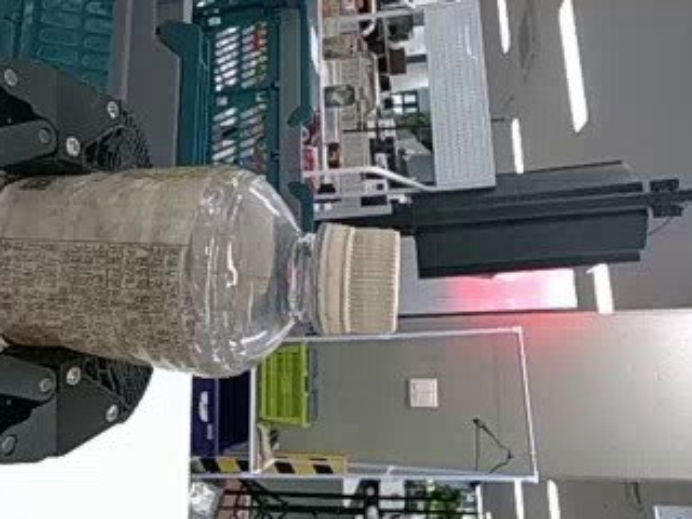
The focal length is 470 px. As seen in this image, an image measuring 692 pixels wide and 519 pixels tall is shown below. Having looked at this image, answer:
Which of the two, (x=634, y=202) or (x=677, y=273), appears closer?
(x=634, y=202)

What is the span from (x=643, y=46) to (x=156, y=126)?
4022mm

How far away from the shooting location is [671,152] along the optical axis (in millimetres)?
2970

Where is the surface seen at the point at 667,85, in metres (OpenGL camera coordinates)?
(2.019, 1.099, -3.035)

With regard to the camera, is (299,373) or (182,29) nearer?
(182,29)

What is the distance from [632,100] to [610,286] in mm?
1398

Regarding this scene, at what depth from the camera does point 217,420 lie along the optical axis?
5.839ft

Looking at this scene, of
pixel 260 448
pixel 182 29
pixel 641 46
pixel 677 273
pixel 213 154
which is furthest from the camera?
pixel 641 46

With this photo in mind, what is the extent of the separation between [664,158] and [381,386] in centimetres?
235.9

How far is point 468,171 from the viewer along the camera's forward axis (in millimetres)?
1611

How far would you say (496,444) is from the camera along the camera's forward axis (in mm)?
2075

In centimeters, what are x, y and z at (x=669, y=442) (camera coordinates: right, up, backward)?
(132.1, -75.0, -198.0)

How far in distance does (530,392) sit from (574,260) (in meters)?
0.80

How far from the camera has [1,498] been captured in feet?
1.30

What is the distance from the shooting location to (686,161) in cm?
281.2

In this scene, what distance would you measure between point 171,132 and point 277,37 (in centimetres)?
39.9

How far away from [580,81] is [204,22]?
14.836 feet

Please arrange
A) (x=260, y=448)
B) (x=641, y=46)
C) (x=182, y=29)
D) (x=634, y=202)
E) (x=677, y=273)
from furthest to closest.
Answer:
1. (x=641, y=46)
2. (x=677, y=273)
3. (x=260, y=448)
4. (x=634, y=202)
5. (x=182, y=29)

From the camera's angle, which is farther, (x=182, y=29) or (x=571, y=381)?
(x=571, y=381)

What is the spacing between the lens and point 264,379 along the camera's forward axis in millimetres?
1980

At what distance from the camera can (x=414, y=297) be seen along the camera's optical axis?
228.5 centimetres

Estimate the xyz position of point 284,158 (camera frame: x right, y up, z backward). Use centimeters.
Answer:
(-7.6, 12.3, -57.1)

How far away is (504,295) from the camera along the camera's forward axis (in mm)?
2227
